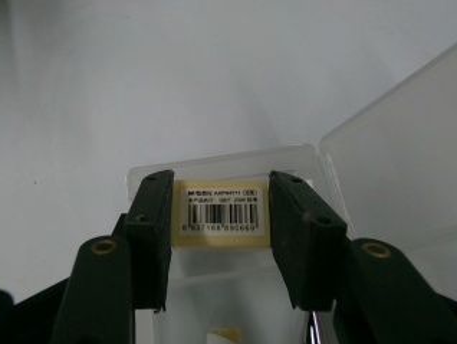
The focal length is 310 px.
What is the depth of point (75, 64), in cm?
17.0
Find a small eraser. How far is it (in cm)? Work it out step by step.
Pixel: (220, 213)
Opposite edges: (220, 180), (220, 246)
Apparent span = 246 - 180 = 66 px
Physical span ~ 1.9 cm
Depth = focal length * physical span / apparent span = 310 * 1.9 / 66 = 8.9 cm
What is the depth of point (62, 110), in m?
0.16
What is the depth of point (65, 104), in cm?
16.0
